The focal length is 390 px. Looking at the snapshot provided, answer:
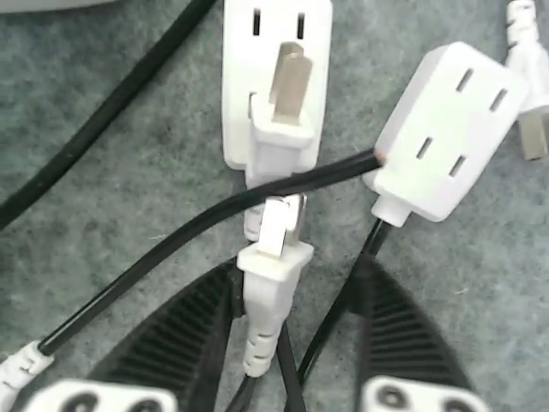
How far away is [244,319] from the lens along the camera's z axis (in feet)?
0.468

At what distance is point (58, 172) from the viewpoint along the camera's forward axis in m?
0.121

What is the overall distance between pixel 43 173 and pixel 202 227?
0.052 m

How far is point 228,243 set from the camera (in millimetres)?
133

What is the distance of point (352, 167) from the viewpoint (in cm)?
10.2

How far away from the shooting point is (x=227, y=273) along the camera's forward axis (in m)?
0.116

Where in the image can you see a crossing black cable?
[326, 174]

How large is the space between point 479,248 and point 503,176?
0.089 feet

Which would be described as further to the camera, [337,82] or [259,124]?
[337,82]

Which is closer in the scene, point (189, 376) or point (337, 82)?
point (189, 376)

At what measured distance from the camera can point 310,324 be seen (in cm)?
14.5

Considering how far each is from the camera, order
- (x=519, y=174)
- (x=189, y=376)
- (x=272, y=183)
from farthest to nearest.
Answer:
(x=519, y=174), (x=272, y=183), (x=189, y=376)

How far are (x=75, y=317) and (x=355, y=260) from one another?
0.314ft

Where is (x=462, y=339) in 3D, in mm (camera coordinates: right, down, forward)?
(68, 50, 146)

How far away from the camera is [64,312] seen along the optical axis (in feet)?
0.425

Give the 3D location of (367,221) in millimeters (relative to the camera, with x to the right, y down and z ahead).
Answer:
(30, 5, 137)

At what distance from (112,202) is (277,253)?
0.190 feet

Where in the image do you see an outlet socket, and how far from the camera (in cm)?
(276,35), 10.8 cm

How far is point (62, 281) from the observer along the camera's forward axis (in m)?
0.128
